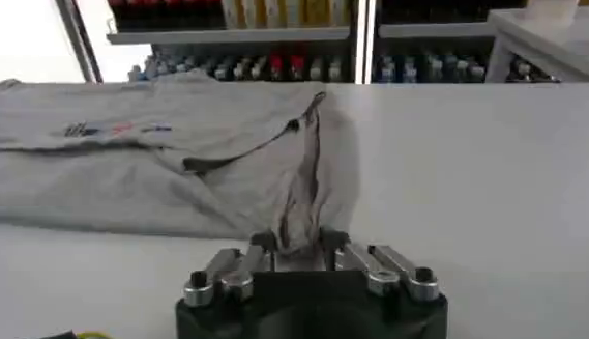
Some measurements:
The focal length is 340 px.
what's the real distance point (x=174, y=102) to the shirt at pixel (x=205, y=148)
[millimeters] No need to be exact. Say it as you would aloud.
One hundred sixty-one millimetres.
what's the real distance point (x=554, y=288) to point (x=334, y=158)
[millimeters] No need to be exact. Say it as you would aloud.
One hundred eighty-four millimetres.
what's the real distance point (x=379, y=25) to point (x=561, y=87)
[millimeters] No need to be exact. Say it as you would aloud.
Six hundred ninety-one millimetres.
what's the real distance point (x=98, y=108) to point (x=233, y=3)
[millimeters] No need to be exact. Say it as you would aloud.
Eight hundred forty-three millimetres.
